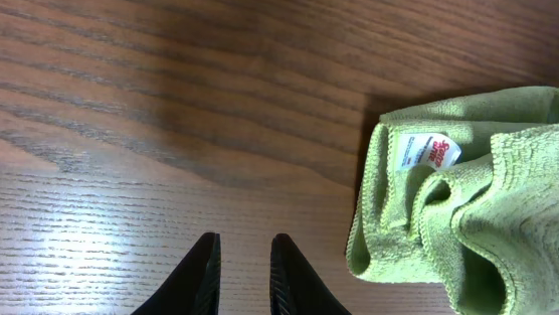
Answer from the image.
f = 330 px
With the cloth near (458, 224) as the fixed target, is the small white tag moved down or up in the image? down
Which lateral direction should the small white tag be displaced in so that it is horizontally centred in the frame, the camera remaining stationary? left
